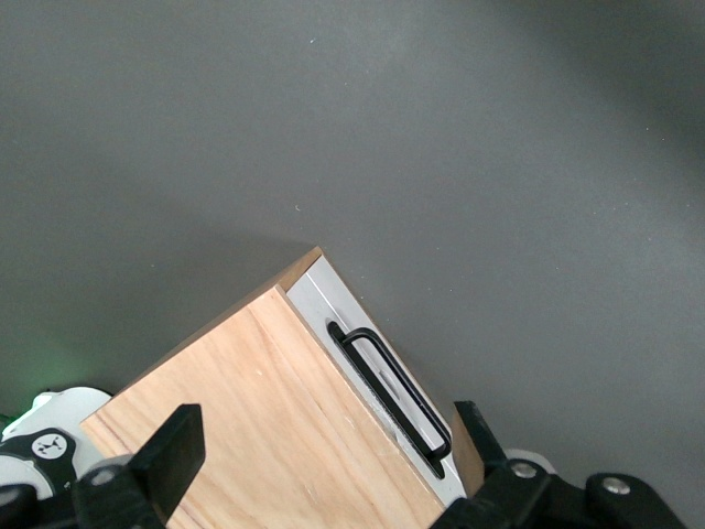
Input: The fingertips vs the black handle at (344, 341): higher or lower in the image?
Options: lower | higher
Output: lower
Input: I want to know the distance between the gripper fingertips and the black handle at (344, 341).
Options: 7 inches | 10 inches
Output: 10 inches
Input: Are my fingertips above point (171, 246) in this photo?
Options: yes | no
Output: no
